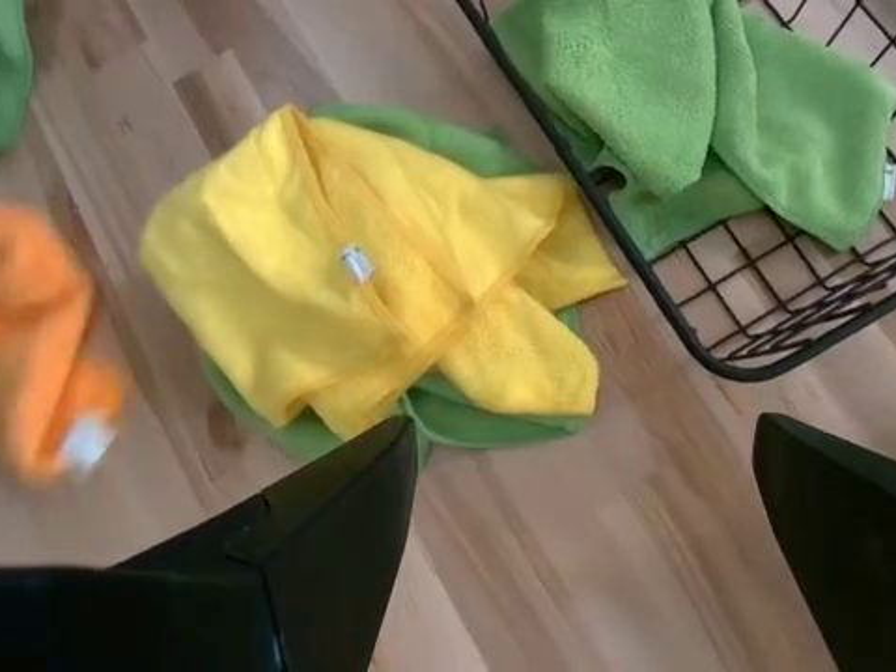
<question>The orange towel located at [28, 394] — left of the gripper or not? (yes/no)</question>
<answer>Yes.</answer>
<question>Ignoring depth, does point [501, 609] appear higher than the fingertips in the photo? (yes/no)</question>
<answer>No.</answer>
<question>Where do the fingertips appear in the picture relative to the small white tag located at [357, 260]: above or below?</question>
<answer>Below.</answer>
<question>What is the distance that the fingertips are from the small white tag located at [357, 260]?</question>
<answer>0.201 metres.</answer>
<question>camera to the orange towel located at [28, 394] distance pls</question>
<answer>0.336 metres.</answer>
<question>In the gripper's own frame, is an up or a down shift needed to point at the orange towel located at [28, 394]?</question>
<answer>Down.</answer>
